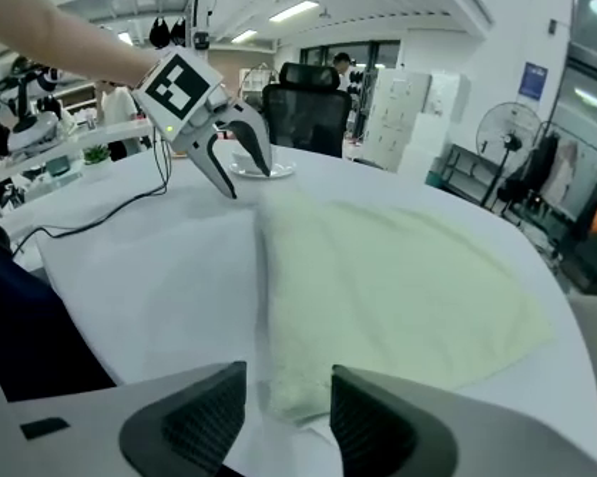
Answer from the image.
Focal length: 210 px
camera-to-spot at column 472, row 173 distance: 244 centimetres
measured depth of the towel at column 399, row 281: 23 centimetres
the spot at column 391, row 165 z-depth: 315 centimetres
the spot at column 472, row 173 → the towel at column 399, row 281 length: 326 centimetres
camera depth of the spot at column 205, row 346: 15 centimetres
